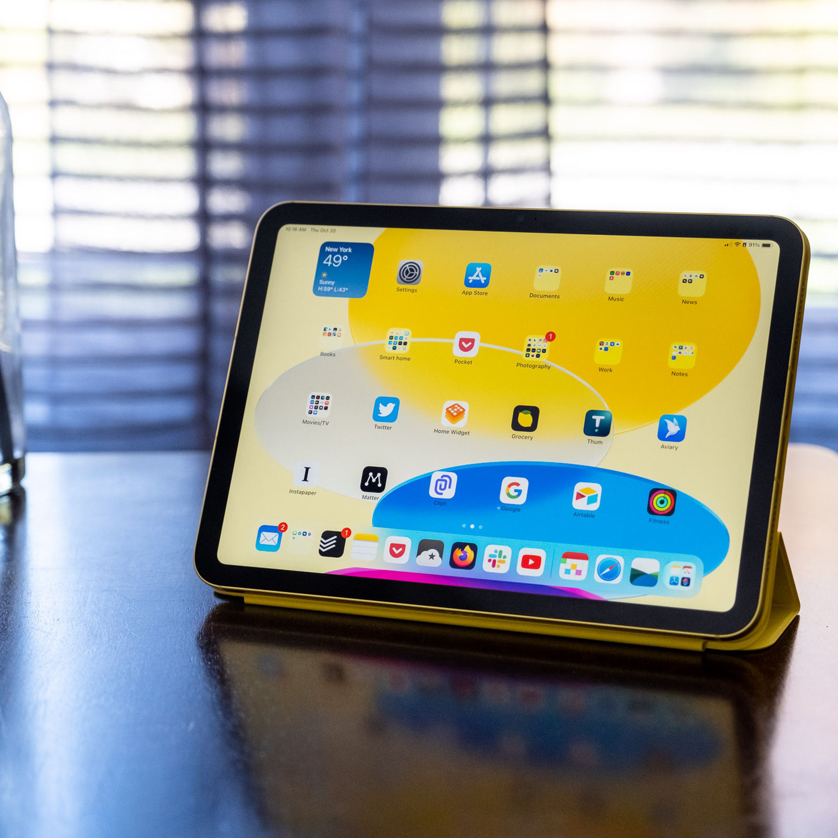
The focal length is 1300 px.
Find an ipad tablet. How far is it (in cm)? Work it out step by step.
Pixel: (509, 417)
Endpoints: (220, 429), (790, 400)
Size in pixels = sqrt((790 - 220)**2 + (429 - 400)**2) = 571 px
Physical size ~ 24.7 cm
Depth = focal length * physical size / size in pixels = 1300 * 24.7 / 571 = 56.2 cm
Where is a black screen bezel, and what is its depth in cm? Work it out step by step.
Pixel: (484, 596)
Endpoints: (215, 441), (785, 390)
Size in pixels = sqrt((785 - 215)**2 + (441 - 390)**2) = 572 px
Physical size ~ 24.6 cm
Depth = focal length * physical size / size in pixels = 1300 * 24.6 / 572 = 55.9 cm
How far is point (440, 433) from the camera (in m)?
0.57
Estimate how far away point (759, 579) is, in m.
0.52
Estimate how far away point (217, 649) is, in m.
0.53
